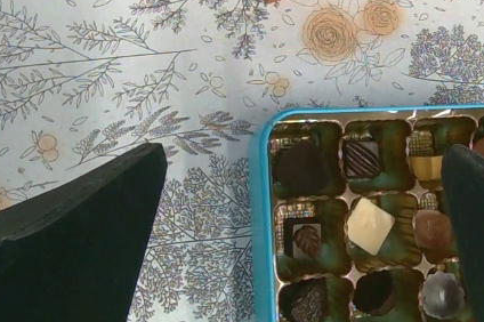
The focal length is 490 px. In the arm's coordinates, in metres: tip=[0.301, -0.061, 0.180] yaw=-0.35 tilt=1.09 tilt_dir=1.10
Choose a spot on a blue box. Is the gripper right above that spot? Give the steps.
Blue box: pixel (261, 199)
Going straight down, the gripper lands at: (249, 170)
Offset right in the image ≈ 0.005 m
Offset up in the image ≈ -0.015 m
Image right, in the arm's axes = (cos(yaw), sin(yaw)) = (cos(-0.35), sin(-0.35)) = (0.939, -0.343)
Image up, in the arm's axes = (-sin(yaw), cos(yaw)) = (0.343, 0.939)
Move = offset right * image right + offset up * image up = 0.005 * (0.939, -0.343) + (-0.015) * (0.343, 0.939) = (0.000, -0.016) m
Target = tip + move = (0.301, -0.061) + (0.000, -0.016) = (0.301, -0.077) m
Length of the move = sqrt(0.000^2 + (-0.016)^2) = 0.016 m
Lined up (within 0.02 m)? 0.016 < 0.02, so yes
